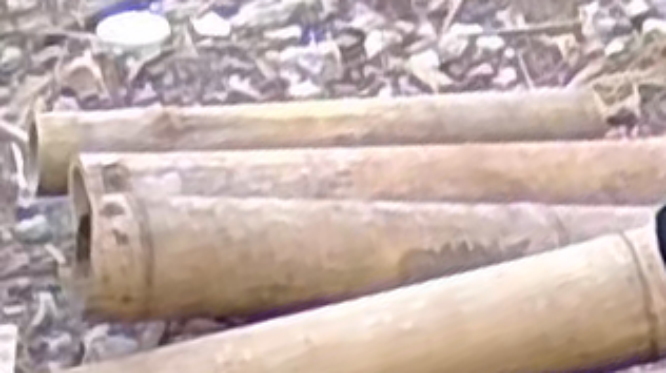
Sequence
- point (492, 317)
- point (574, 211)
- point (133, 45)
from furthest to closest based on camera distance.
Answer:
point (133, 45), point (574, 211), point (492, 317)

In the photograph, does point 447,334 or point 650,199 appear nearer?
point 447,334

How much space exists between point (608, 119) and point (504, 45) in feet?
0.666

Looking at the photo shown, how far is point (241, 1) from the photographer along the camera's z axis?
1.583 metres

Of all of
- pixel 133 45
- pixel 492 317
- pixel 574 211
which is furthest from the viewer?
pixel 133 45

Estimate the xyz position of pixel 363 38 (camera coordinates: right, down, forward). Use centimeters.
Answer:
(3.2, -15.7, 151.2)

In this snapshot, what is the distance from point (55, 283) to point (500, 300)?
442 mm

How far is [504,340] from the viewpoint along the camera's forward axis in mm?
909

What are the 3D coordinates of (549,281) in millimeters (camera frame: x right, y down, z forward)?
(138, 61, 908)

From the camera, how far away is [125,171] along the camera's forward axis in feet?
3.286

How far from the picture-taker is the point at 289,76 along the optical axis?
1.442 meters

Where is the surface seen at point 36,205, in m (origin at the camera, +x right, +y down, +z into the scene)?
(-0.259, 0.017, 1.234)

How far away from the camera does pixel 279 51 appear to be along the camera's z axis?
149.3 cm

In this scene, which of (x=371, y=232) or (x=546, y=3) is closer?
(x=371, y=232)

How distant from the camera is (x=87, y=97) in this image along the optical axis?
144.0 centimetres

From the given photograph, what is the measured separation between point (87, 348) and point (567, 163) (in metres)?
0.411

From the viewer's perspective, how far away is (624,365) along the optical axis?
91.2 cm

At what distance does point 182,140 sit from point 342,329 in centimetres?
25.3

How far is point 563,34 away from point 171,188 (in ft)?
2.168

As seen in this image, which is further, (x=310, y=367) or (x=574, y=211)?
(x=574, y=211)

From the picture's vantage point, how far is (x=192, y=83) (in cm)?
146.3

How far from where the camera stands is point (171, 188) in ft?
3.281

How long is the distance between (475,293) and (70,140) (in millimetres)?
354
